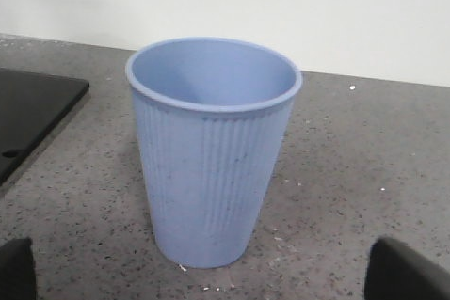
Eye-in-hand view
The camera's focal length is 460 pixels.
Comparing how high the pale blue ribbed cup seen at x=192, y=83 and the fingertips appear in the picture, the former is higher.
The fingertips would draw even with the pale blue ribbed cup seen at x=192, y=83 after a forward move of 14.9 cm.
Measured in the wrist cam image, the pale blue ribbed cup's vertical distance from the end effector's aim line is 1.4 cm up.
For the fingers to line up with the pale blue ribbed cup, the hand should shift 0.9 cm to the left.
